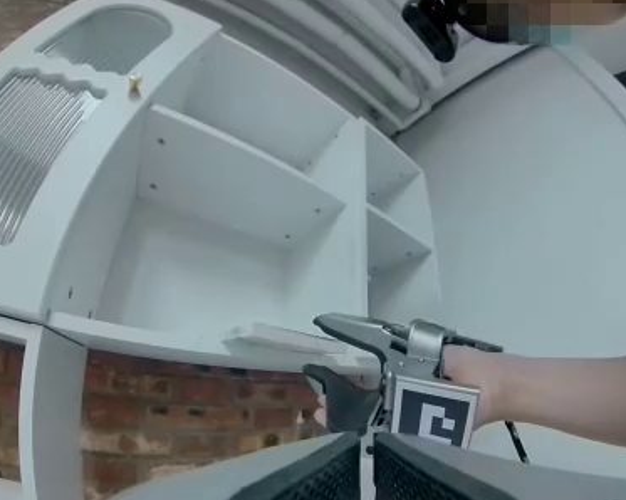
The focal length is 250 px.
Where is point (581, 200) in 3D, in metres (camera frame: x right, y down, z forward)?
(0.929, -0.245, 0.619)

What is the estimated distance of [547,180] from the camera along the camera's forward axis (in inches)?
29.53

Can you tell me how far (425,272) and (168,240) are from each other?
0.636 metres

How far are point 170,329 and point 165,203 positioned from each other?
272 mm

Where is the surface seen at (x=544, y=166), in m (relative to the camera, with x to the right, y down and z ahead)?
(0.896, -0.397, 0.777)

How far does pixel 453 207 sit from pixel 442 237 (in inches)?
6.26

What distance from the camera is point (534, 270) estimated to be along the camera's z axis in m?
0.688

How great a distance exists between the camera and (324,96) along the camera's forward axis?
658 millimetres

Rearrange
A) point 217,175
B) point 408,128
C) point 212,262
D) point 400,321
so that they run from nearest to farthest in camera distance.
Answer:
point 217,175, point 212,262, point 400,321, point 408,128

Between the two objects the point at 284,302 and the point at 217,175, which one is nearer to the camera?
the point at 217,175

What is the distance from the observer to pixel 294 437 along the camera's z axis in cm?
55.4

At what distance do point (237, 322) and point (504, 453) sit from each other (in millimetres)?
944

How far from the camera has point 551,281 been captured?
2.056ft

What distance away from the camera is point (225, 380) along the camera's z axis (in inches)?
21.27

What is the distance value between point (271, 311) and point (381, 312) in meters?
0.343

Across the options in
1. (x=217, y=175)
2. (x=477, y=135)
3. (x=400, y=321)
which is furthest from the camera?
(x=477, y=135)

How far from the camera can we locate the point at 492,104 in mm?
1096

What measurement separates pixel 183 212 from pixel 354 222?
387 millimetres

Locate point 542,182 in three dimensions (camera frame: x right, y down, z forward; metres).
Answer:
(0.874, -0.325, 0.766)

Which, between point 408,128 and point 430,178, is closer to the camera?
point 430,178

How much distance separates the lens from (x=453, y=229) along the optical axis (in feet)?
3.409

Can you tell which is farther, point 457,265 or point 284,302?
point 457,265

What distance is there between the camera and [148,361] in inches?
18.68
